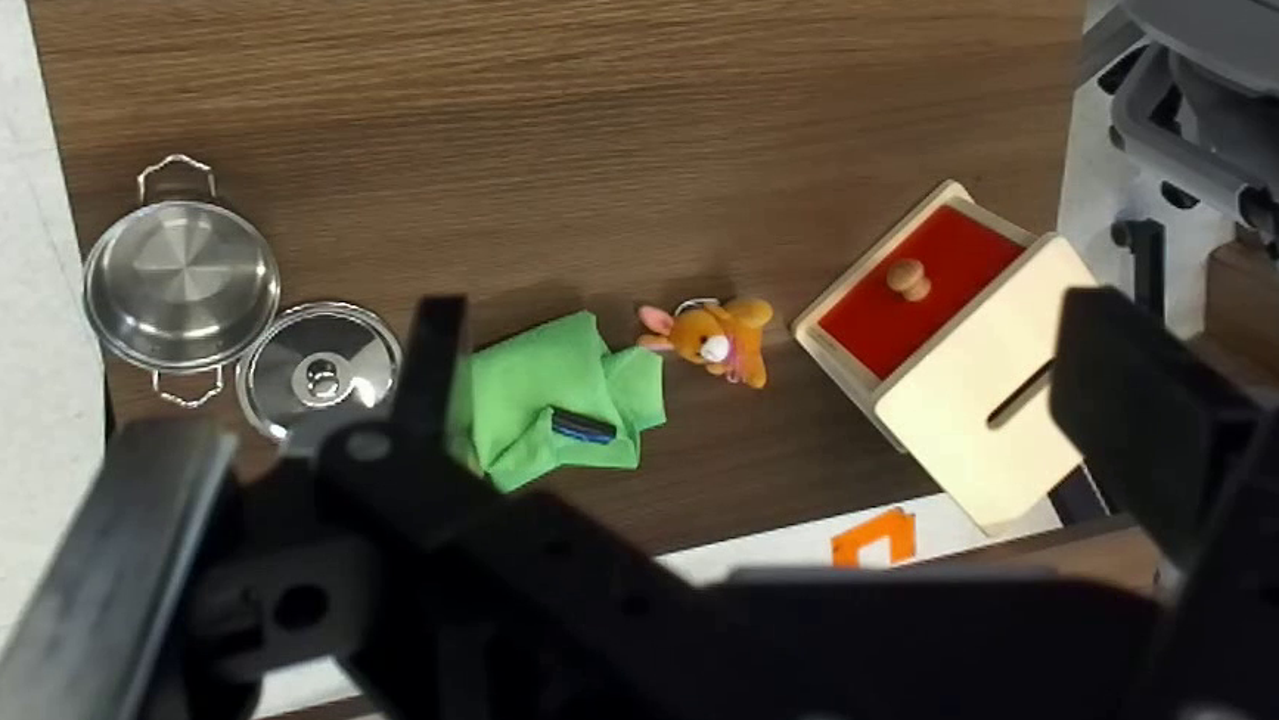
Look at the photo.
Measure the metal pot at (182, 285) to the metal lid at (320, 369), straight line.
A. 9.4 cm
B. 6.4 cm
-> A
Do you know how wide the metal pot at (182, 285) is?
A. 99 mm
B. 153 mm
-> A
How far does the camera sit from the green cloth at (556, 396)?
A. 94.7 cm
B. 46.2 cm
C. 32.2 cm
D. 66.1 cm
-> D
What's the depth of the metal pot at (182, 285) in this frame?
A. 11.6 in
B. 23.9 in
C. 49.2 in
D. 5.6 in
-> B
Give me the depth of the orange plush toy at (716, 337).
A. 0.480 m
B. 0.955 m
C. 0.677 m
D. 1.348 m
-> C
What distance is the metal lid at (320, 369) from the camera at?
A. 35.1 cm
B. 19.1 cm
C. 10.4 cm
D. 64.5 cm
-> D
